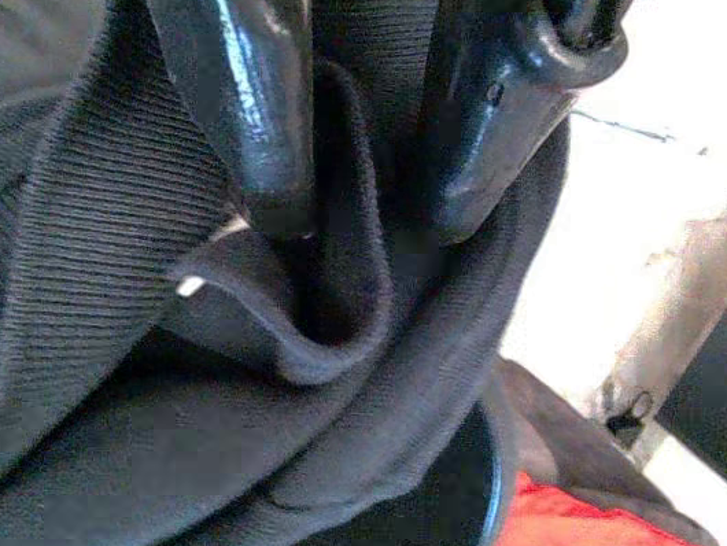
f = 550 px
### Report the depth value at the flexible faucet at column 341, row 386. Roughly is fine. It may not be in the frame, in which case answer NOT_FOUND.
NOT_FOUND

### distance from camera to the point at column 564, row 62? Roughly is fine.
Its depth is about 6 cm.

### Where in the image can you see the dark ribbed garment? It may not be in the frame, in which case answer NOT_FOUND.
column 120, row 335

